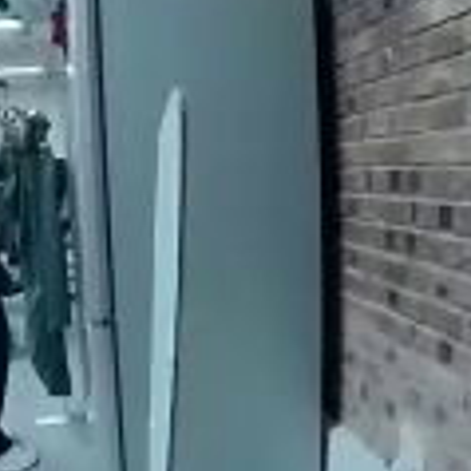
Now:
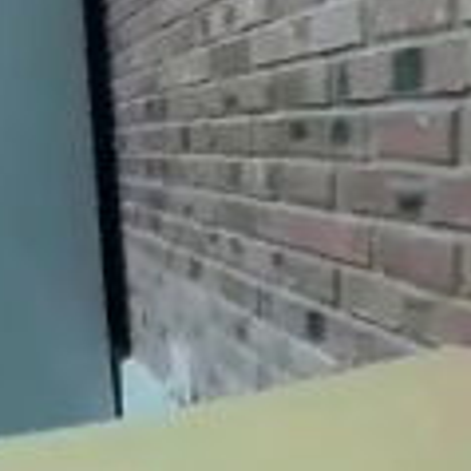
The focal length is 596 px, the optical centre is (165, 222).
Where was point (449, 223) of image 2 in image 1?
out of view
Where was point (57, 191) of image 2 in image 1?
[284, 254]
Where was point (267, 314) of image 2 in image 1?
out of view
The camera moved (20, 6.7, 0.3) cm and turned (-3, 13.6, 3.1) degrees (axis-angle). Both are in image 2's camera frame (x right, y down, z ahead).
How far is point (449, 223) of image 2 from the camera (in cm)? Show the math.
Match in image 1: out of view, so can't triangulate
Depth by eye ≈ 51.2 cm
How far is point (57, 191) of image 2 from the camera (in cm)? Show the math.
Match in image 1: (284, 254)
Lens distortion: small
Corrected for the turn = (284, 254) rotated by (3, -13.6, -3.1) degrees = (142, 220)
Parallax in x = 142 - 57 = 85 px
Pixels from centre = 142 - 165 = -23 px
Depth = (focal length * move right - pixels from centre * move ahead) / parallax = (596 * 20 - (-23) * 0.3) / 85 = (11920 - (-6.9)) / 85 = 11926.9 / 85 = 140.3 cm
